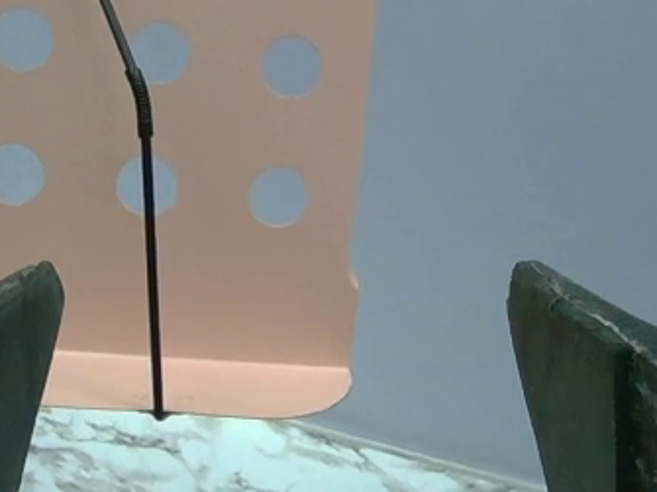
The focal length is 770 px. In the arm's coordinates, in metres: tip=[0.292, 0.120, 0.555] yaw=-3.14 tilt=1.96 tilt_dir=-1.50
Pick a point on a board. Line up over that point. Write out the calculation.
Board: at (30, 38)
Where the gripper would land: below the image
Gap right in the image ~ -0.083 m
Gap up in the image ~ 0.108 m
Image right, in the arm's axes = (cos(yaw), sin(yaw)) = (cos(-3.14), sin(-3.14)) = (-1.000, -0.002)
Image up, in the arm's axes = (-sin(yaw), cos(yaw)) = (0.002, -1.000)
Move = gap right * image right + gap up * image up = -0.083 * (-1.000, -0.002) + 0.108 * (0.002, -1.000) = (0.083, -0.108) m
Goal = tip + move = (0.292, 0.120) + (0.083, -0.108) = (0.375, 0.012) m
Length of the move = sqrt(0.083**2 + (-0.108)**2) = 0.136 m
Lined up before the move (within 0.02 m)? 0.136 >= 0.02, so no
